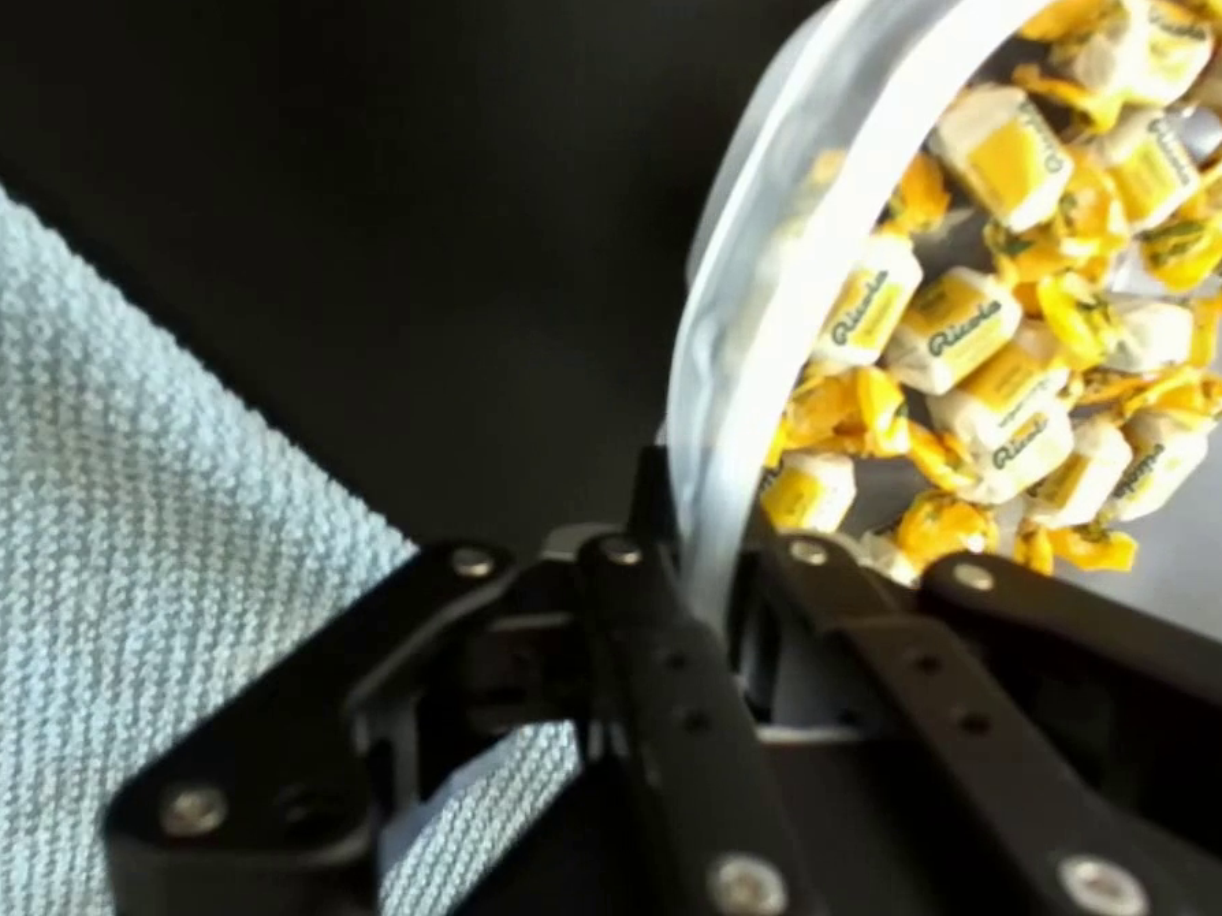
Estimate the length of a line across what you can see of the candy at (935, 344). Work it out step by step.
Real size ≈ 2.4 cm
Edges: (898, 382), (997, 283)
Size in the image = √((997 - 898)² + (382 - 283)²) = 140 px
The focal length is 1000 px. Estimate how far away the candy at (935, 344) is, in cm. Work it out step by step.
Distance = focal length · real size / size in the image = 1000 · 2.4 / 140 = 17.1 cm
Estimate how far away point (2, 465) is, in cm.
18.2
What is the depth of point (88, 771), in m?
0.228
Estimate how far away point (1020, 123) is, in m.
0.158
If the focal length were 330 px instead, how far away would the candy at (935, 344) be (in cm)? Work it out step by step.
Distance = focal length · real size / size in the image = 330 · 2.4 / 140 = 5.7 cm
